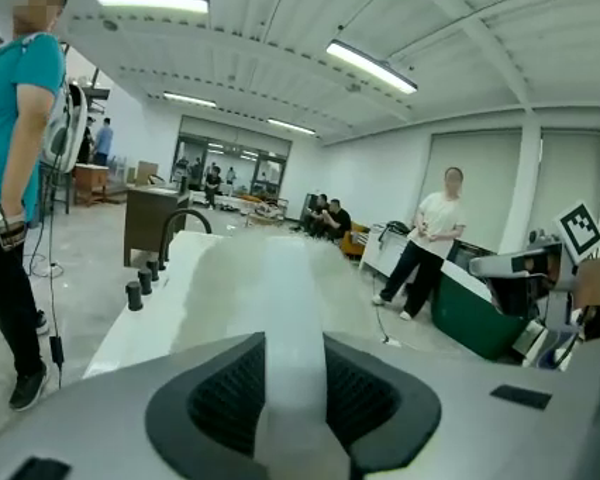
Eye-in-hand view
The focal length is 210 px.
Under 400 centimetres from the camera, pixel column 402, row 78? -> Yes.
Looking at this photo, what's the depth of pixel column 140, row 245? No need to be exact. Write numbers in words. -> One hundred fifty-nine centimetres.
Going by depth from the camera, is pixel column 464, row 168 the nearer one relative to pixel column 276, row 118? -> Yes.
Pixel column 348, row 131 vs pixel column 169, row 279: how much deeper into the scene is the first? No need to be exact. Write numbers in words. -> Three hundred seventy-seven centimetres.
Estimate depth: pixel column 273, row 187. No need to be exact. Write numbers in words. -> Five hundred thirty-seven centimetres.
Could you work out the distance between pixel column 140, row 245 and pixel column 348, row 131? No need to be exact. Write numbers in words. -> Four hundred seventy-one centimetres.
